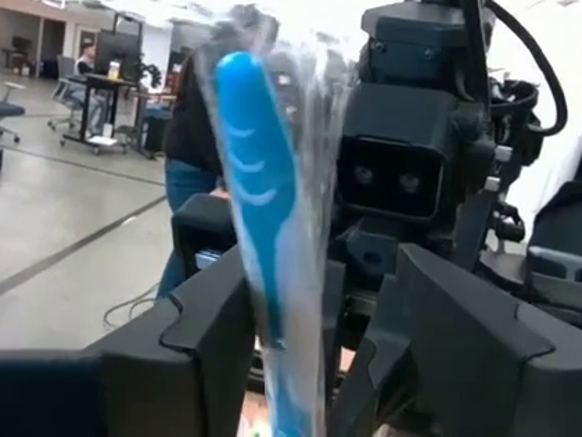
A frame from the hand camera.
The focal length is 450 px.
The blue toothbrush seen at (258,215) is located 4.2cm from the end effector's fingertips.
